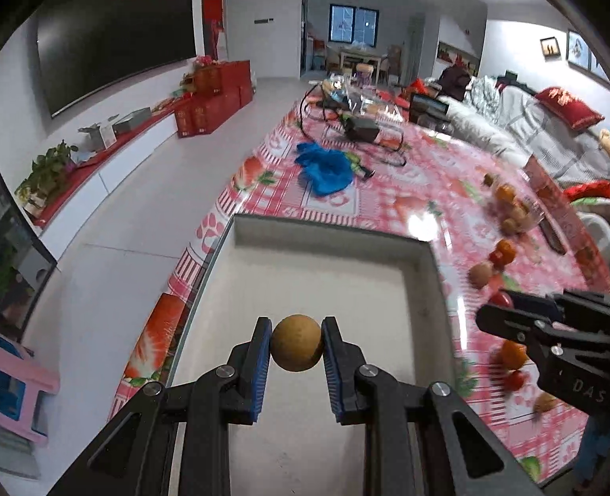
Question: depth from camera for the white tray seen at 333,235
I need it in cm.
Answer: Approximately 24.4 centimetres

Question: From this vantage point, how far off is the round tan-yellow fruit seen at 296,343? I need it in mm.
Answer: Approximately 101 millimetres

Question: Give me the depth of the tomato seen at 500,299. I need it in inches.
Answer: Approximately 5.1 inches

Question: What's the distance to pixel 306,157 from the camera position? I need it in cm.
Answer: Approximately 38.0 centimetres

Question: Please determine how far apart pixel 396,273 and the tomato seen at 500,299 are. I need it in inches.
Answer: Approximately 4.8 inches

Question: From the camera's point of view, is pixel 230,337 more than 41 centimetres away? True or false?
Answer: False

